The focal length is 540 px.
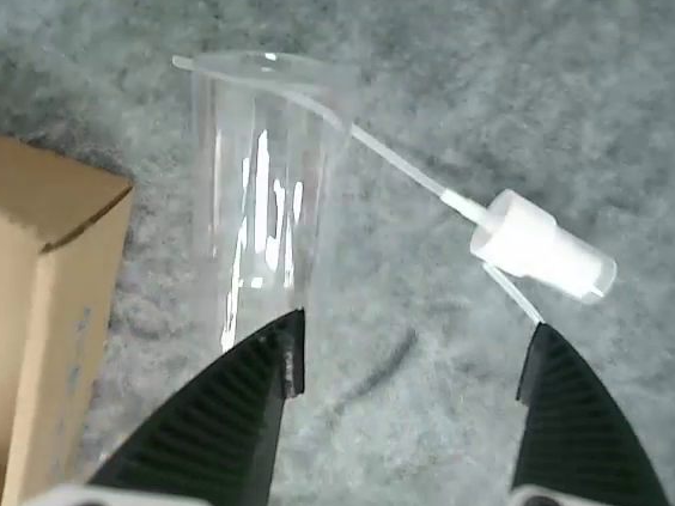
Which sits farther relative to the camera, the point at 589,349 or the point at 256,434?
the point at 589,349

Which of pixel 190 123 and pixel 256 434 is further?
pixel 190 123

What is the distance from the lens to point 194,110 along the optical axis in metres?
0.179

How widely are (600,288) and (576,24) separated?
91 millimetres

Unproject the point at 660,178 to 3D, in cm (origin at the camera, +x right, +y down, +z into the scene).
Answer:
(10.8, -2.5, 17.6)

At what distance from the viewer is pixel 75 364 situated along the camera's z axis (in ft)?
0.610

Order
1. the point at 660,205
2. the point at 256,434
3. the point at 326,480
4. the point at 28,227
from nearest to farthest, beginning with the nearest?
the point at 256,434 → the point at 28,227 → the point at 660,205 → the point at 326,480

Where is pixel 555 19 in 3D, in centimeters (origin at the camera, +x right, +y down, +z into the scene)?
(6.6, -7.1, 16.0)

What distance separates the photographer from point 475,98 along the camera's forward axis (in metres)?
0.170

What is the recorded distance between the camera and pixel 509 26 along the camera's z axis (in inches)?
6.36

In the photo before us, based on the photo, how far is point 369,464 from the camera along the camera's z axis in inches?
9.09

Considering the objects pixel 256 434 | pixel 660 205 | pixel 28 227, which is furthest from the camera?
pixel 660 205

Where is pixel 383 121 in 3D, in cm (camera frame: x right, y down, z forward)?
(1.5, -4.3, 17.5)

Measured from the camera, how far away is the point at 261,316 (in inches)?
8.13

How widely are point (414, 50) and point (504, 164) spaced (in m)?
0.047

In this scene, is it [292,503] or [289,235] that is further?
[292,503]

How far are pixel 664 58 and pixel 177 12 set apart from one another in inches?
5.93

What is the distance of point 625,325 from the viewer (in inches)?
7.78

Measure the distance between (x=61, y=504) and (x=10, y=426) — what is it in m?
0.191

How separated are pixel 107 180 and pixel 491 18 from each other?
134mm

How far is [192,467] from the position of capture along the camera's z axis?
0.087 m

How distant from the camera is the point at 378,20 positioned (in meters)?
0.164

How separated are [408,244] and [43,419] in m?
0.129
